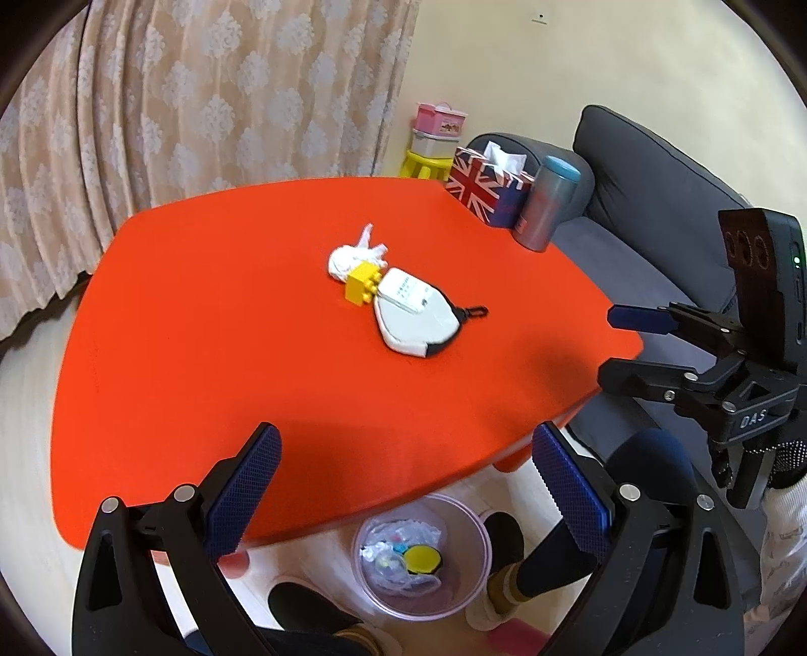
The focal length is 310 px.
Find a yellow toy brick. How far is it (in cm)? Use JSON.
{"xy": [362, 281], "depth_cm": 27.8}
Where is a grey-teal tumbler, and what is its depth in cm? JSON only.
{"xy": [556, 180], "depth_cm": 38.2}
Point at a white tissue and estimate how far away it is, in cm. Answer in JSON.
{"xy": [346, 258], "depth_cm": 29.9}
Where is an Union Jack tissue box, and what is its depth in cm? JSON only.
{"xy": [494, 194], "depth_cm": 45.7}
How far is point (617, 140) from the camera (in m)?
0.693
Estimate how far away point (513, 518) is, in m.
0.590
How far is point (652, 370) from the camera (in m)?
0.111
